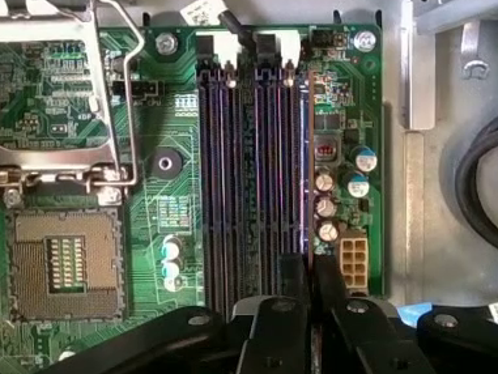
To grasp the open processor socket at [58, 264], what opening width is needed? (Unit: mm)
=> 40 millimetres.
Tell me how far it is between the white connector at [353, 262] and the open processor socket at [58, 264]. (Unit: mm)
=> 109 millimetres.
